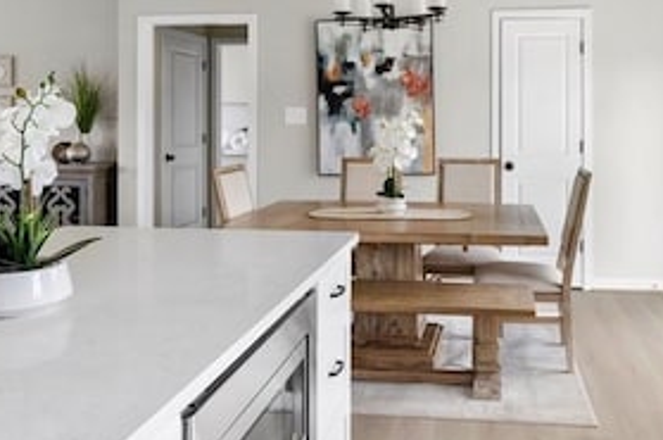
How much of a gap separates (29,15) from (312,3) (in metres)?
2.46

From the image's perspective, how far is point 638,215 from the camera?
4816mm

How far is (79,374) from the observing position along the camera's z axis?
1051 mm

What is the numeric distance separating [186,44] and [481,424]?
4422 millimetres

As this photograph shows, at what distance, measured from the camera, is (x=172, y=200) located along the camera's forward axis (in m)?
6.05

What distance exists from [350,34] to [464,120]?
1.06 metres

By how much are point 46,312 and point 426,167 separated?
3916mm

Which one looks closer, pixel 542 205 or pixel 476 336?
pixel 476 336

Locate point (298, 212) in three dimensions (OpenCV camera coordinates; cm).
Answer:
(-16, -6, 393)

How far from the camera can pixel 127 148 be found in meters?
5.70

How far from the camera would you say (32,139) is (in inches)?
54.3

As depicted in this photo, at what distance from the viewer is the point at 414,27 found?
16.0 ft

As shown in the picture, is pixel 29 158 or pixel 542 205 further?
pixel 542 205

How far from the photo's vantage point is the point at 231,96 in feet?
28.3

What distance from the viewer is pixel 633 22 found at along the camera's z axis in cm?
461

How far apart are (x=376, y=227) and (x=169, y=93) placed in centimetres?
316

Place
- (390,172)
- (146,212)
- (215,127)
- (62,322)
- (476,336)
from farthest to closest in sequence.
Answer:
(215,127) → (146,212) → (390,172) → (476,336) → (62,322)

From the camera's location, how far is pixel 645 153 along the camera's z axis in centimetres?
473

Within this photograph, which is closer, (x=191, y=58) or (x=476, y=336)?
(x=476, y=336)

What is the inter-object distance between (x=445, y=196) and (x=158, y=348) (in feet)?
10.8

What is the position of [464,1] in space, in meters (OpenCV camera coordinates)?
(0.98, -1.60, 4.86)

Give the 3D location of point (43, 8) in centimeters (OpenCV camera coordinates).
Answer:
(-234, -177, 592)

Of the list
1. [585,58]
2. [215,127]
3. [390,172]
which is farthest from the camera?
[215,127]
